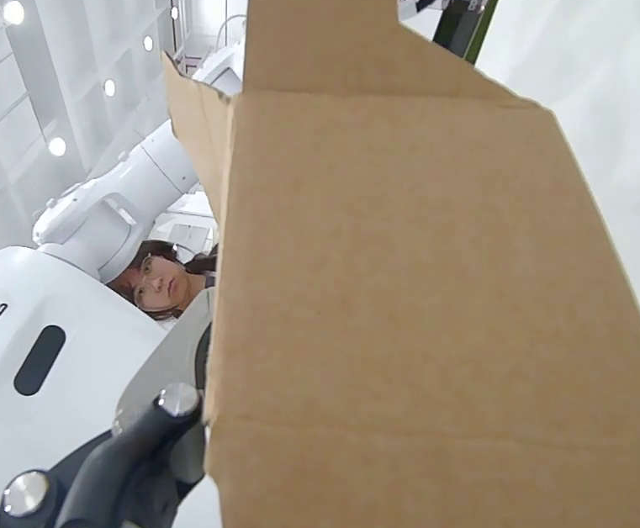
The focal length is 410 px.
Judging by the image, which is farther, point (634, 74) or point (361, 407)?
point (634, 74)

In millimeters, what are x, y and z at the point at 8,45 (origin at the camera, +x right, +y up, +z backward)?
(-3493, 2525, -3920)

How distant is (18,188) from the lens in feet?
14.20

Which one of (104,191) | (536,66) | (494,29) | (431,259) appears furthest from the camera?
(494,29)

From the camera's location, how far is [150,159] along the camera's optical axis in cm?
49.2

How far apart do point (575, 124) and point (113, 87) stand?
6.77 m

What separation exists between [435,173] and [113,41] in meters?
6.96

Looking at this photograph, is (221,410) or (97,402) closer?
(221,410)

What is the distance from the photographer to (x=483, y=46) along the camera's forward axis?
0.57 meters

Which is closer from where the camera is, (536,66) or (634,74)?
(634,74)

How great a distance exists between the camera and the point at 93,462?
0.200ft

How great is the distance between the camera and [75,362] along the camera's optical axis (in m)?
0.33

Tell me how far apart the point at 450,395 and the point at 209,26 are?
7.92 meters

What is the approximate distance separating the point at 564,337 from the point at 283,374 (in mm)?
49

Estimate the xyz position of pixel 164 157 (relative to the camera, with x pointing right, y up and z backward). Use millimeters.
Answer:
(-200, 139, -491)

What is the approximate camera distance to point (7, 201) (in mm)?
4176

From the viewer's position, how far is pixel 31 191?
4531 millimetres

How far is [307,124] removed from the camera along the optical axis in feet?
0.30

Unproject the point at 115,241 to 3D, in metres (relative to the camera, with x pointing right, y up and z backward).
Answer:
(-0.282, 0.034, -0.512)

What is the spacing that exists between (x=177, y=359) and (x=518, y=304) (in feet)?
0.24

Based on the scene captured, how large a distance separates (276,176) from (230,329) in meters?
0.04

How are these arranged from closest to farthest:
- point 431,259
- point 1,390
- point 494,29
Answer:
1. point 431,259
2. point 1,390
3. point 494,29

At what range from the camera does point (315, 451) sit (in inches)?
2.26
